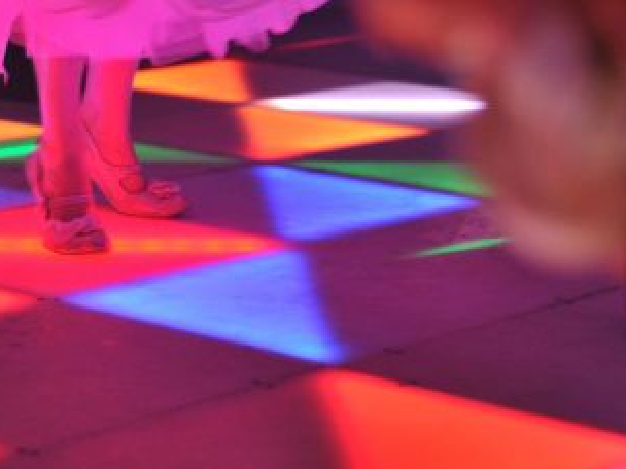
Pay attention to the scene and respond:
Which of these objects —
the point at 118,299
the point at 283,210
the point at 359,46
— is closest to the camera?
the point at 118,299

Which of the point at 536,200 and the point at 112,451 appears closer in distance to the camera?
the point at 536,200

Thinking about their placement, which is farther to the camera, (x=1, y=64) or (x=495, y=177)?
(x=1, y=64)

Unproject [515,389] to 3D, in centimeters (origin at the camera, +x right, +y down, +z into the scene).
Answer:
(23, 18, 250)

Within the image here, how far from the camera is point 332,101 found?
174 inches

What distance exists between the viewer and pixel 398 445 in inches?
90.2

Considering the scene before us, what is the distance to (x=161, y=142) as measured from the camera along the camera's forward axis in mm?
3999

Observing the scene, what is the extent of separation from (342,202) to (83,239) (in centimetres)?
53

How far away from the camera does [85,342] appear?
8.76ft

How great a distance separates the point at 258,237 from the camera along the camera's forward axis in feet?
10.6

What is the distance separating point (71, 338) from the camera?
2689mm

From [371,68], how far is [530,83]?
4092 millimetres

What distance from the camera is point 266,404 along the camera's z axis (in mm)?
2422

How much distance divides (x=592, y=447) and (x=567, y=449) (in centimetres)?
3

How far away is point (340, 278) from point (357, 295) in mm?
90

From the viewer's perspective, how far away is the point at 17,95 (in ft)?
14.6

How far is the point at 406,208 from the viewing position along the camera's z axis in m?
3.45

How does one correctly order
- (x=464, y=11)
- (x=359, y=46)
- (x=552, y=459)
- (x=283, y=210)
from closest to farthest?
(x=464, y=11)
(x=552, y=459)
(x=283, y=210)
(x=359, y=46)

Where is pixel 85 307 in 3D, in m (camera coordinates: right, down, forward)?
(-0.30, 0.10, 2.83)

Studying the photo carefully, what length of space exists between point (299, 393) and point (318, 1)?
37.6 inches

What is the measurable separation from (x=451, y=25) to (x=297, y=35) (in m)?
4.60

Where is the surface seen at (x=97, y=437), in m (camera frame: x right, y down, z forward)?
(-0.23, 0.22, 2.31)
